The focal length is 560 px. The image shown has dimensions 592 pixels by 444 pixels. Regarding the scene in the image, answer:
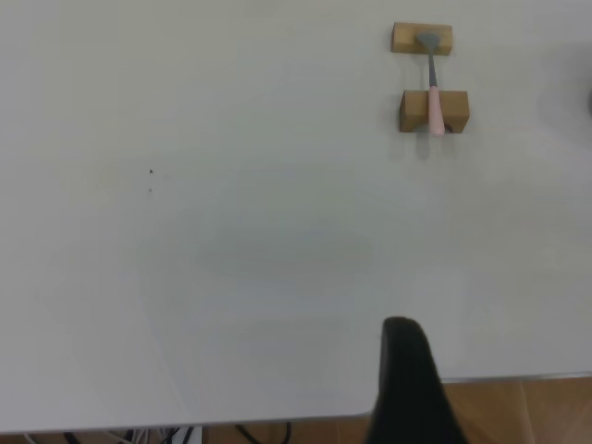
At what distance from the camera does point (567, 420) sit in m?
1.23

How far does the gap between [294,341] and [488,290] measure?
17.4 centimetres

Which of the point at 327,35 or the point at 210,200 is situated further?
the point at 327,35

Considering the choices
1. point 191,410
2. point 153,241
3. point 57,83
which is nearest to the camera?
point 191,410

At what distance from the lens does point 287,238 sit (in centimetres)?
51.1

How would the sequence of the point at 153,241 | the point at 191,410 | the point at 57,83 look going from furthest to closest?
the point at 57,83, the point at 153,241, the point at 191,410

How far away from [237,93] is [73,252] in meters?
0.22

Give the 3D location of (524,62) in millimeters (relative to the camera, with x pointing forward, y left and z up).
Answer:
(602, -233, 175)

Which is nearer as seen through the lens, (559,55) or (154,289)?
(154,289)

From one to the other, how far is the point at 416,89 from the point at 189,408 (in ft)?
1.24

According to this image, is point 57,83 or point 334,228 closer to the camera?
point 334,228

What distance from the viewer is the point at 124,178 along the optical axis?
21.04 inches

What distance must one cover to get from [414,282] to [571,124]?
0.24 m

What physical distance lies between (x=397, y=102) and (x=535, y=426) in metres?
0.94

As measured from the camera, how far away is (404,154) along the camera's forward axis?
21.74 inches

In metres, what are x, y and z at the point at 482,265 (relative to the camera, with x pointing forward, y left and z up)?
(0.504, -0.160, -0.032)

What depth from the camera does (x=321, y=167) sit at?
0.54m

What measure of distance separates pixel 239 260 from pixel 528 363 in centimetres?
25.7

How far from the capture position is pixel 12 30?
60.7 centimetres

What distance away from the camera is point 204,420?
44.5 cm

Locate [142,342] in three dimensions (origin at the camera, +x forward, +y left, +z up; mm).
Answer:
(469, 131, -94)

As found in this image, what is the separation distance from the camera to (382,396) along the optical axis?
0.09 m

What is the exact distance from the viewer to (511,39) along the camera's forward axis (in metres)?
0.62
